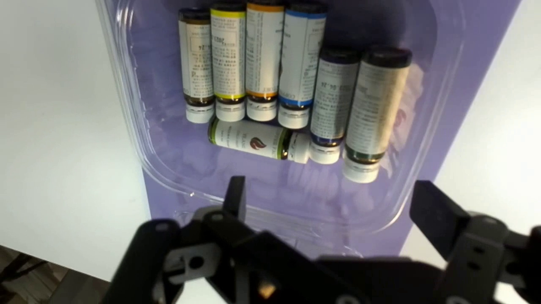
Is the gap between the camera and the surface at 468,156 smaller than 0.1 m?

nope

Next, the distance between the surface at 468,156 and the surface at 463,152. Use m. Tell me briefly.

It comes to 0.004 m.

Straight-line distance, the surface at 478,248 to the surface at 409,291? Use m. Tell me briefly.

Around 0.028 m.

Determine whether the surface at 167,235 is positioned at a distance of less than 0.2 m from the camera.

yep

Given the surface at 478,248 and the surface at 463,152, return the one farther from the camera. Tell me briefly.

My answer is the surface at 463,152.

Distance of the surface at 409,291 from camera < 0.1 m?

yep

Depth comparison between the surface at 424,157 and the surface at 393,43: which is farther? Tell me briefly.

It's the surface at 424,157.

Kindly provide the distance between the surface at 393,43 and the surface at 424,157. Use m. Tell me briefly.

I'd say 0.082 m.

